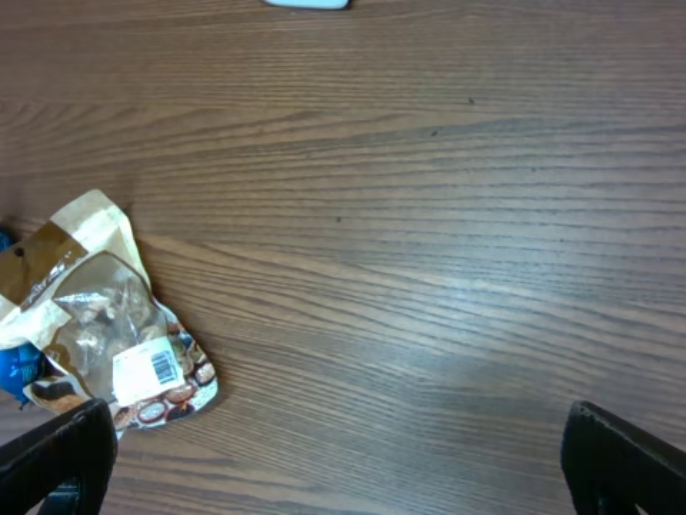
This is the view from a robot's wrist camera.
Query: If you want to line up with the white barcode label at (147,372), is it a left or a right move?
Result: Left
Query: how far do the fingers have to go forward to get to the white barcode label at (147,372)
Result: About 208mm
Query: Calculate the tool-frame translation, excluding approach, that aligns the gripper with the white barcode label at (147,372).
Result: Left 143mm, down 154mm
